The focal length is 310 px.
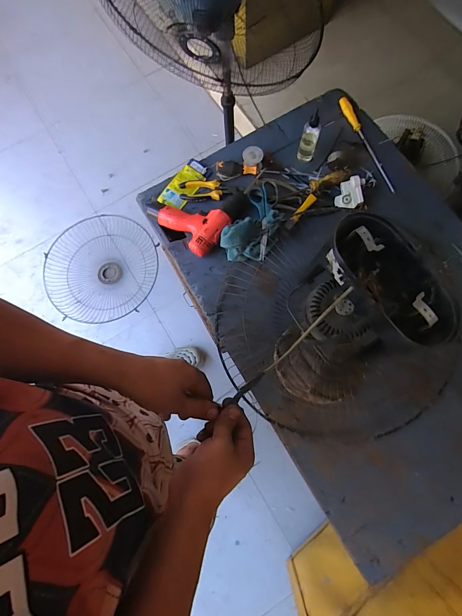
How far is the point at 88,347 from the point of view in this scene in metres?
0.362

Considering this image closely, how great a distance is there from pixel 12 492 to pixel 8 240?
5.625 feet

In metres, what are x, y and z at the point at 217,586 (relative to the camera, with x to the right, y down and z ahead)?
(-0.052, 1.076, 1.182)

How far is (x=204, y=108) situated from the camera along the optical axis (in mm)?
1684

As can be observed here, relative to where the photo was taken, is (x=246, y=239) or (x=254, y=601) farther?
(x=254, y=601)

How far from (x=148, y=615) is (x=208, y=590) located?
119.9 centimetres

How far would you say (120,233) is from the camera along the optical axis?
1.494m

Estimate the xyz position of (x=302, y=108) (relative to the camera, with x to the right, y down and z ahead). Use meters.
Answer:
(0.197, -0.547, 0.840)

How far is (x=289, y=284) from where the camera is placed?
0.659 meters

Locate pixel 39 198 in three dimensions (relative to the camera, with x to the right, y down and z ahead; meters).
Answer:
(-1.043, -0.596, 1.665)

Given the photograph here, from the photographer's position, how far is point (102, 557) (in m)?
0.244

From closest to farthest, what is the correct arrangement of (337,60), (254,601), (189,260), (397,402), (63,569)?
1. (63,569)
2. (397,402)
3. (189,260)
4. (254,601)
5. (337,60)

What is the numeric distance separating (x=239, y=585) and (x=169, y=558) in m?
1.205

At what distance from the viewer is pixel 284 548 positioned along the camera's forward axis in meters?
1.177

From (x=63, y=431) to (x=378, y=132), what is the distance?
95.8 centimetres

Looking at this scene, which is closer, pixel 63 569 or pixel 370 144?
pixel 63 569

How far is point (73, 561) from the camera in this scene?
0.732 feet

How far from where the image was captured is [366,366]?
0.652 m

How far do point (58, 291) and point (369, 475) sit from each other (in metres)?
1.458

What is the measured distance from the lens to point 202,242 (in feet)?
2.337

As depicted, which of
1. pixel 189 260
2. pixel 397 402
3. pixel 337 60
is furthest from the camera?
pixel 337 60

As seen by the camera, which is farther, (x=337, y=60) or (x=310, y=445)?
(x=337, y=60)

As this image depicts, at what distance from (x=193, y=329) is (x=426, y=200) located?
978 mm
